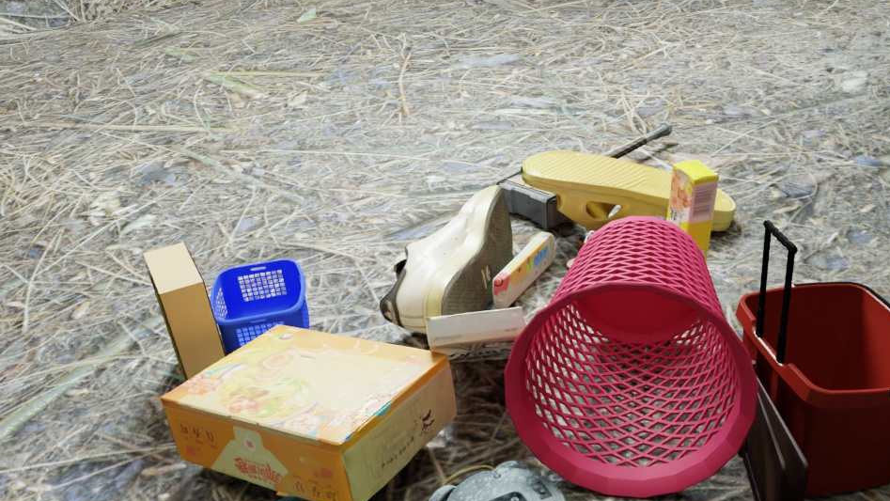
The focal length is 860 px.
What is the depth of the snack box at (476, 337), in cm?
77.3
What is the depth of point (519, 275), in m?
0.936
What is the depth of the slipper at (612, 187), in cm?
102.4
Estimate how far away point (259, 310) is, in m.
0.865
